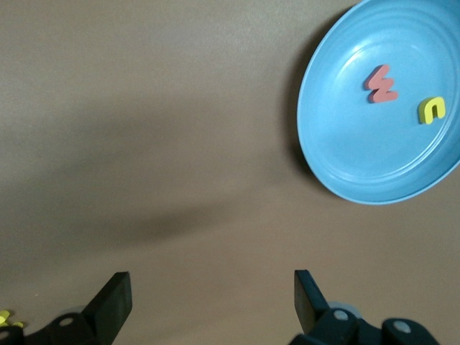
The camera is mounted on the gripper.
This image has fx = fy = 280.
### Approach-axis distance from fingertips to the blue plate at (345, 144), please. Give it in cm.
About 12.7cm along the axis.

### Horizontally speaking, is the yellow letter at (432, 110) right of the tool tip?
yep

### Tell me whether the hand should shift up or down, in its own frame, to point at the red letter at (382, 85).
It's up.

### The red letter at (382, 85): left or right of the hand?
Looks like right.

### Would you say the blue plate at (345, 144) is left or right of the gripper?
For the blue plate at (345, 144), it's right.

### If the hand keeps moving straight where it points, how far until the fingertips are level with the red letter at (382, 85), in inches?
4.4in.

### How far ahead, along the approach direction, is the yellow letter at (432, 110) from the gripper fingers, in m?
Still 0.131m.

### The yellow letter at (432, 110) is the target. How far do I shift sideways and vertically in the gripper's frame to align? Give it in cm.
Shift 21.9cm right and 11.0cm up.

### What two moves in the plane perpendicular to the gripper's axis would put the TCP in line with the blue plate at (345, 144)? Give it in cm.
Move 12.8cm right and 7.6cm up.

